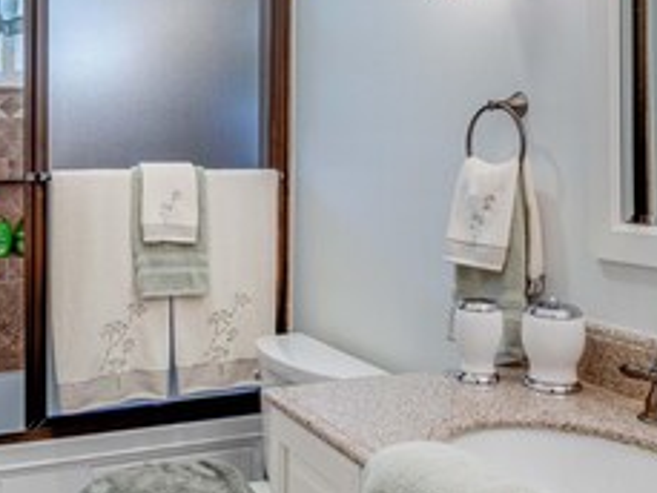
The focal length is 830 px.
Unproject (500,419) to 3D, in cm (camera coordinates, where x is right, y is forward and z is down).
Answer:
(28, 147, 28)

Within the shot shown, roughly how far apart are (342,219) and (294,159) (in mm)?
354

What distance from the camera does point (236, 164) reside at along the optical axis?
8.73ft

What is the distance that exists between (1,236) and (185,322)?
1151 millimetres

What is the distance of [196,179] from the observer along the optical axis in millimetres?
2481

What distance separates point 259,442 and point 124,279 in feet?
2.25

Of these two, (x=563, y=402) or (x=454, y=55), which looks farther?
(x=454, y=55)

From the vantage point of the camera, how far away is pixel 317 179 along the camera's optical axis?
8.60ft

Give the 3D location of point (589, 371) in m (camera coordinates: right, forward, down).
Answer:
(0.48, 1.66, 0.22)

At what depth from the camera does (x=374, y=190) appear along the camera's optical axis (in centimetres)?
233

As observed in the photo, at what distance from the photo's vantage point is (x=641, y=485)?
4.58 ft

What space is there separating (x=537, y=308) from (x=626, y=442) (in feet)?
1.02

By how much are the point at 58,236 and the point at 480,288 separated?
121 centimetres

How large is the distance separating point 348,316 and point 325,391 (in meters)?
0.87

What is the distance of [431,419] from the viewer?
4.78 ft

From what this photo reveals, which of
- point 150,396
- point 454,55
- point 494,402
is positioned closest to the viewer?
point 494,402

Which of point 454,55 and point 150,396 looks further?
point 150,396

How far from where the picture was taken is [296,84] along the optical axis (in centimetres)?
270

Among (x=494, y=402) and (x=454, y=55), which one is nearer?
(x=494, y=402)

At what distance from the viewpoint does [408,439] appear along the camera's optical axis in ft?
4.41

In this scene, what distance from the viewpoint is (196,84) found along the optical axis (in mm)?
2582

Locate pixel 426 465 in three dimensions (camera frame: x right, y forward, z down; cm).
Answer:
(12, 119, 29)

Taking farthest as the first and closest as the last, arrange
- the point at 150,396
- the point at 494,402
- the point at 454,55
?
the point at 150,396, the point at 454,55, the point at 494,402
